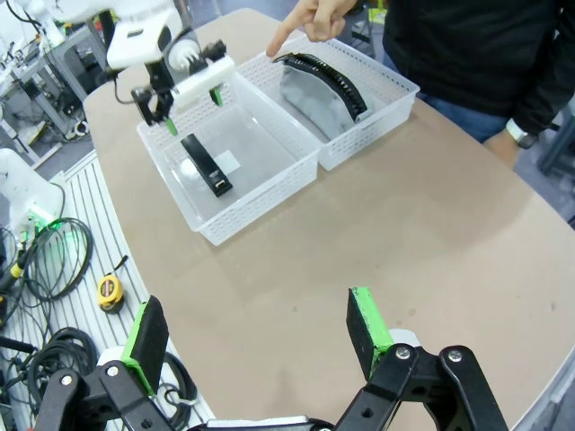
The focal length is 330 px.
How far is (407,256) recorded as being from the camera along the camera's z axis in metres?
0.44

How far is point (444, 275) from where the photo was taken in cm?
40.1

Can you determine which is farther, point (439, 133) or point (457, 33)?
point (439, 133)

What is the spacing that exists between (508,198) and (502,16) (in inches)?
11.11

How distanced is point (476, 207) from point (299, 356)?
333 millimetres

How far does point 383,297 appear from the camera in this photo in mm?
416

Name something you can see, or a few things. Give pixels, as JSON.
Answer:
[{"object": "thin black curved band", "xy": [332, 81]}, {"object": "grey folded cloth", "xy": [310, 102]}]

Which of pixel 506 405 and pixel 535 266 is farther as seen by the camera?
pixel 535 266

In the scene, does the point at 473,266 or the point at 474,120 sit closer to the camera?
the point at 473,266

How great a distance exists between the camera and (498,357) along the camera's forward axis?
12.44 inches

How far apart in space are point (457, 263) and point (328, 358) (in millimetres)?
216

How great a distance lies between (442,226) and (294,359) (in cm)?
28.1

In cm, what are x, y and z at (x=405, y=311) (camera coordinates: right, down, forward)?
(16.0, 11.2, 39.8)

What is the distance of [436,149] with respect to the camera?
19.91 inches

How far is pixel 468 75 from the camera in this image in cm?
46.1

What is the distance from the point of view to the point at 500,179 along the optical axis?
42.9cm

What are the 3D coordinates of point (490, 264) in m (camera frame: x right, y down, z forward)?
(0.282, 0.053, 0.381)

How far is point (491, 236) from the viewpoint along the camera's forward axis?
39.7cm
